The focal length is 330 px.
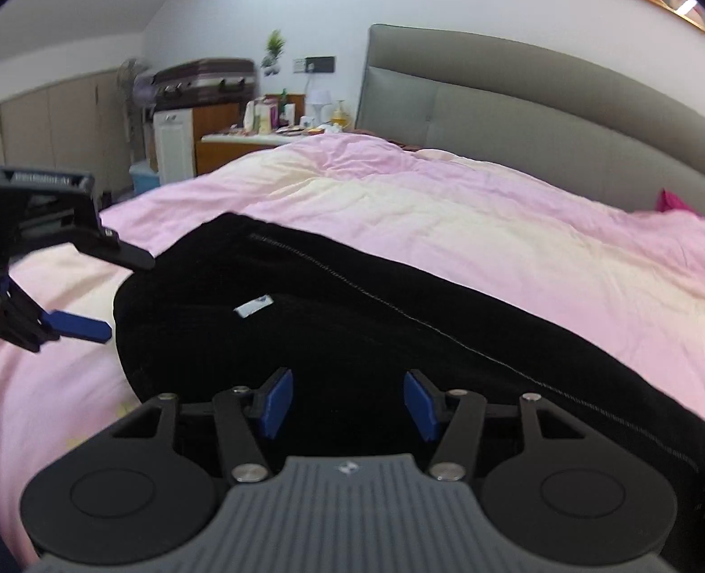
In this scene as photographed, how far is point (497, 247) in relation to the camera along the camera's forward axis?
462 mm

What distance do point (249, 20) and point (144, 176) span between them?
3.962 feet

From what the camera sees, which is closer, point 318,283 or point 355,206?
point 318,283

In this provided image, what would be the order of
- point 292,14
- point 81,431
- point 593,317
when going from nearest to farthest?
point 81,431 → point 593,317 → point 292,14

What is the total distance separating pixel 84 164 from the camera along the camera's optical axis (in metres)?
1.92

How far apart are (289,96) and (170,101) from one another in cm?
67.0

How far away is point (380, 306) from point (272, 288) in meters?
0.09

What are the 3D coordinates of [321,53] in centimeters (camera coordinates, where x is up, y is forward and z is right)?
(110.0, 129.3, -14.3)

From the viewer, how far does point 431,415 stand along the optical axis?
0.290 feet

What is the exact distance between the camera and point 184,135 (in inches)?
55.12

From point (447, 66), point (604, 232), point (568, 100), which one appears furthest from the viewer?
point (447, 66)

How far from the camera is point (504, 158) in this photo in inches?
35.75

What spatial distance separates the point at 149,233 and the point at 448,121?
0.96 meters

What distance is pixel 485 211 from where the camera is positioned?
571mm

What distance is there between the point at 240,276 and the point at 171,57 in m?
2.43

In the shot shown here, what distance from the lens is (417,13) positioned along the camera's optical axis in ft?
3.29

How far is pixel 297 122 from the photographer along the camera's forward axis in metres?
1.46

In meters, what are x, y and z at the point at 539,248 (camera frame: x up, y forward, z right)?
(0.060, 0.463, 0.292)

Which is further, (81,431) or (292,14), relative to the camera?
(292,14)

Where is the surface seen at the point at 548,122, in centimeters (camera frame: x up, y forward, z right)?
(51.7, 82.2, 61.5)

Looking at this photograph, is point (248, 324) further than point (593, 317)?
No

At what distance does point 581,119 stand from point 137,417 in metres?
1.18

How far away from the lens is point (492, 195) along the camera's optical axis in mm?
630
